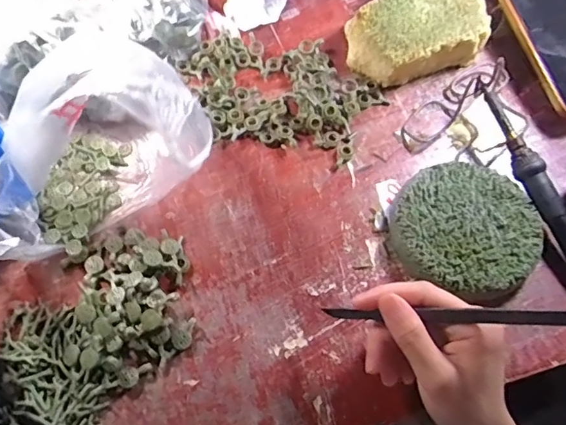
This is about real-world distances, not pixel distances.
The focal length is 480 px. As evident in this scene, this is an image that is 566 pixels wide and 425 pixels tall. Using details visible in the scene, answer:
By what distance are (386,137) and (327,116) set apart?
0.055 metres

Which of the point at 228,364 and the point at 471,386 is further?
the point at 228,364

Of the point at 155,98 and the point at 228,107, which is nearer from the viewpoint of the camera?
the point at 155,98

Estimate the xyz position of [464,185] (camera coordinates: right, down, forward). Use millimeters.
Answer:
(137, -20, 379)

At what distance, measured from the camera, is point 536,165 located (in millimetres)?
380

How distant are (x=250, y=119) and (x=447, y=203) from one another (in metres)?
0.172

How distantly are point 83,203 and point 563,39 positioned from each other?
1.595 ft

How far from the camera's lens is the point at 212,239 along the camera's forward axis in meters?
0.379

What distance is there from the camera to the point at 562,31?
49.8cm

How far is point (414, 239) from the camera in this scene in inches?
14.30

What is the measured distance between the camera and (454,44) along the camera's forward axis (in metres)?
0.417

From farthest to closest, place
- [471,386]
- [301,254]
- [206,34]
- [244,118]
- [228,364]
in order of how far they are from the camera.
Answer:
[206,34] > [244,118] > [301,254] > [228,364] > [471,386]

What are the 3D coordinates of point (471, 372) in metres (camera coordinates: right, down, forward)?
(0.106, 0.090, 0.282)

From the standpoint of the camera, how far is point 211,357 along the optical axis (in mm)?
341

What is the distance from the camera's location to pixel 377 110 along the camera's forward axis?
43.4cm

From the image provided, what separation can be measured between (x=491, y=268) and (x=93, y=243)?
295 mm

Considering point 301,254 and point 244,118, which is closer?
point 301,254

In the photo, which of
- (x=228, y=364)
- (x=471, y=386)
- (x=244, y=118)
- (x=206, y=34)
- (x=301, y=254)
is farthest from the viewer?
(x=206, y=34)

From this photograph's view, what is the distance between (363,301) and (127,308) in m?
0.164

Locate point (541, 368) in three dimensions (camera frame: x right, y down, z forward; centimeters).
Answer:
(17.9, 10.8, 35.3)

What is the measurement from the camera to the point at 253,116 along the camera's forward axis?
42.0 centimetres

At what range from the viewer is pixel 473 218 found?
1.208 feet

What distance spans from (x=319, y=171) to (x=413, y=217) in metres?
0.086
